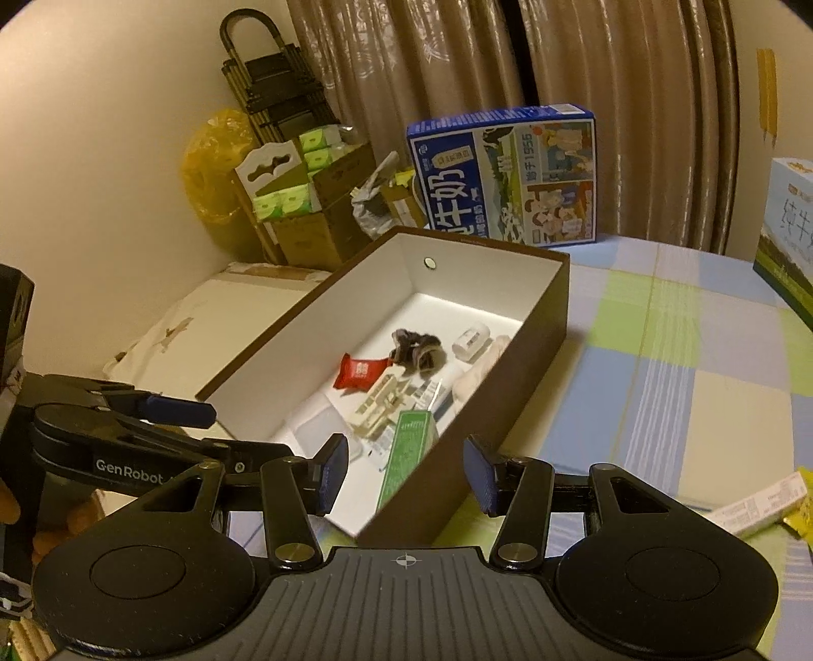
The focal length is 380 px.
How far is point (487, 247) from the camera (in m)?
0.43
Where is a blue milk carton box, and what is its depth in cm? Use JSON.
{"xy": [512, 175], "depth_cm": 50.4}
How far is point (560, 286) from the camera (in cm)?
36.3
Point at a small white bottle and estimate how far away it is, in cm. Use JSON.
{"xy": [470, 342], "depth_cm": 44.2}
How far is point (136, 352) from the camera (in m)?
1.31
